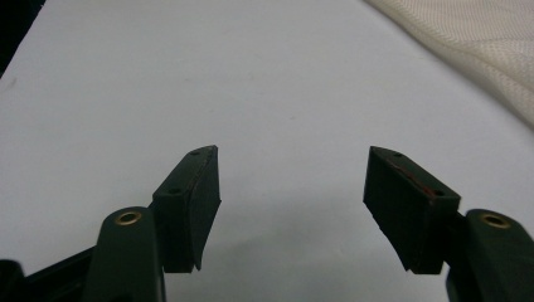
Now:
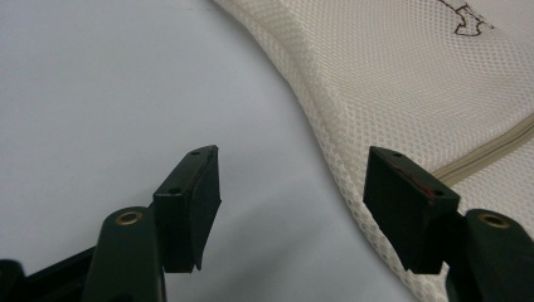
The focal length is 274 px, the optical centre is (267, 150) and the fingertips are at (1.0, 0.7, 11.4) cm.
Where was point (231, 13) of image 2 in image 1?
[458, 64]
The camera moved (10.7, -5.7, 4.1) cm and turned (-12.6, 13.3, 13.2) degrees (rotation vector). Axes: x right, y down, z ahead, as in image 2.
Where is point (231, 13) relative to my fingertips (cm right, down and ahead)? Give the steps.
In image 1: (458, 64)
Lens distortion: small
Corrected for the turn = (458, 64) rotated by (12.6, -13.3, -13.2) degrees = (361, -28)
Parallax in x = 361 - 231 = 130 px
Pixels from centre = 361 - 267 = 94 px
Depth = (focal length * move right - pixels from centre * move ahead) / parallax = (274 * 10.7 - 94 * 4.1) / 130 = (2931.8 - 385.4) / 130 = 2546.4 / 130 = 19.6 cm
Right of the camera: about -2.6 cm
Down from the camera: about -10.0 cm
Offset = (right, down, depth) - fingertips = (-2.6, -10.0, 19.6) - (1.0, 0.7, 11.4) = (-3.6, -10.7, 8.2) cm
Between the fingers? no
